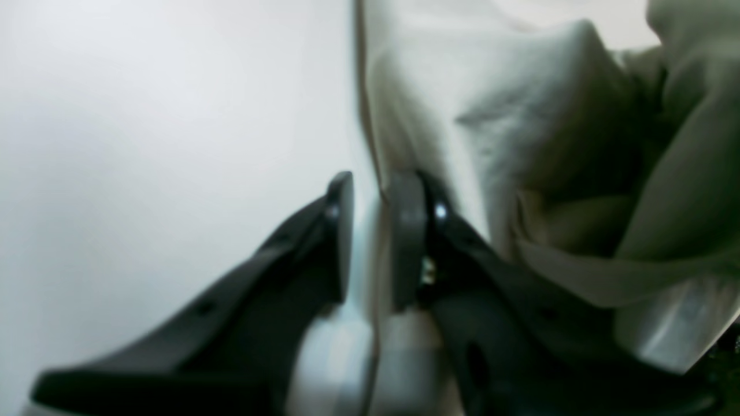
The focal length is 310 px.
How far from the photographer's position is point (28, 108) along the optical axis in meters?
0.076

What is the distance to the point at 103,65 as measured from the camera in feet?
0.274

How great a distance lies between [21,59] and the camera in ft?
0.247

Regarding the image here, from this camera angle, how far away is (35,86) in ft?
0.251

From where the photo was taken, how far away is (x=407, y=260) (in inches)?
3.76

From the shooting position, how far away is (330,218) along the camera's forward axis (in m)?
0.092
